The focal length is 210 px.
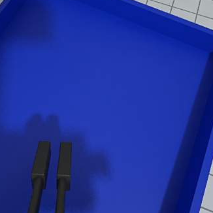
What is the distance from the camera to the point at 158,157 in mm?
165

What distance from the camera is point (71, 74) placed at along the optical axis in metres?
0.178

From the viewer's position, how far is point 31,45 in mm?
181

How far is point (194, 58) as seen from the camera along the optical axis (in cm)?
20.7

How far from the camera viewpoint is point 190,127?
180 millimetres

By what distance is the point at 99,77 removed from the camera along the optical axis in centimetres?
18.2

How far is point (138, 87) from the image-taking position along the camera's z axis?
18.5 cm

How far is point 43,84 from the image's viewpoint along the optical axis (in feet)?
0.556

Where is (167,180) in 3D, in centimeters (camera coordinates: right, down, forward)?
(4.3, 5.4, 16.0)

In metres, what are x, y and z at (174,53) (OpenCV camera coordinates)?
(0.060, -0.048, 0.205)

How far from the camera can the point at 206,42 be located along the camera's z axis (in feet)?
0.669
